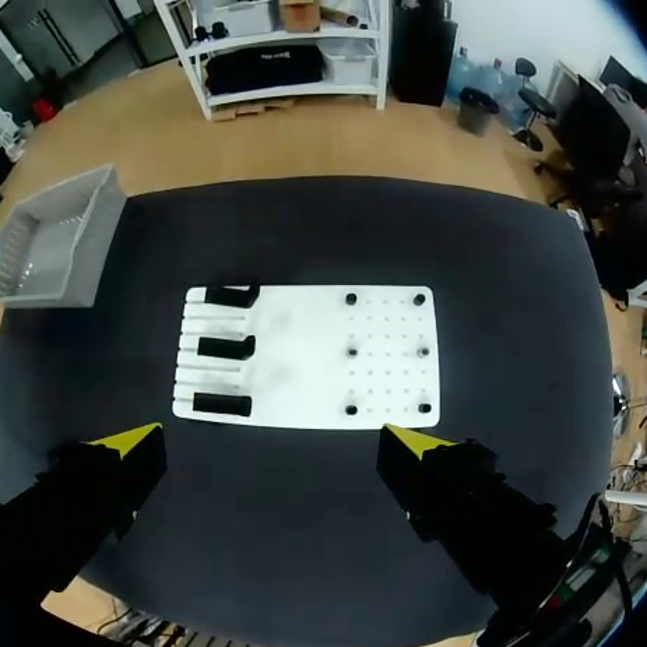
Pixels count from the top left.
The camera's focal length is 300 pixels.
the board how wide
(A) 15.8 centimetres
(B) 24.2 centimetres
(C) 37.1 centimetres
(D) 56.7 centimetres
Answer: A
If you measured straight from the box at (52, 238) to the board at (309, 357) with a ruler, what would you get?
(A) 99.7 centimetres
(B) 57.4 centimetres
Answer: B
quick check: the board or the box closer to cam?
(A) the box
(B) the board
Answer: B
